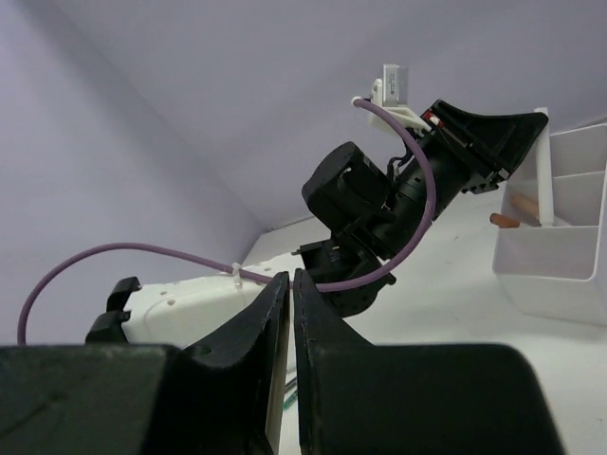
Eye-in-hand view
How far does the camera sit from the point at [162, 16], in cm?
78.0 centimeters
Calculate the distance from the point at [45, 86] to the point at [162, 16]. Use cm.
30.0 centimeters
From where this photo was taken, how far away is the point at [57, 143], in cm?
80.5 centimeters
